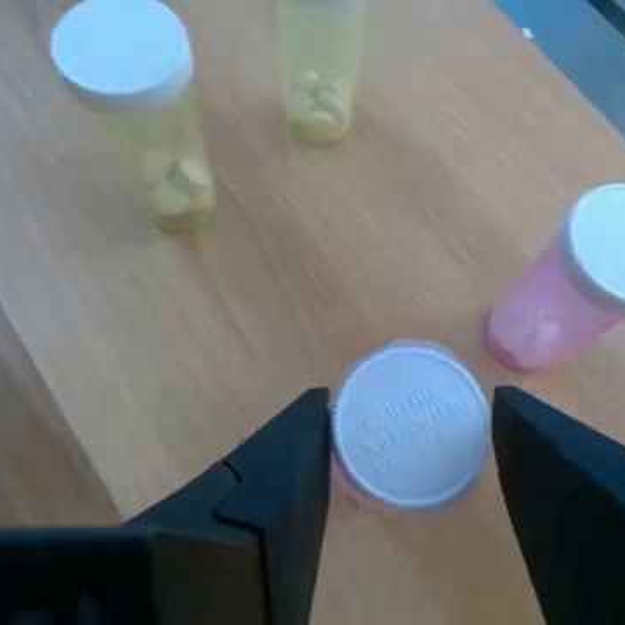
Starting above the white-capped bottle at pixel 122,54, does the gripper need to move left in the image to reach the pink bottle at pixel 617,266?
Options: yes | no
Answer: no
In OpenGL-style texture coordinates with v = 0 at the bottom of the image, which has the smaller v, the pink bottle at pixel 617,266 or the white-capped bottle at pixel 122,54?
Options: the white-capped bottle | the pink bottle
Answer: the pink bottle
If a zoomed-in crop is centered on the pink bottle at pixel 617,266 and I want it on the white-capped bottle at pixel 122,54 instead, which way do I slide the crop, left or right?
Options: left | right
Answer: left
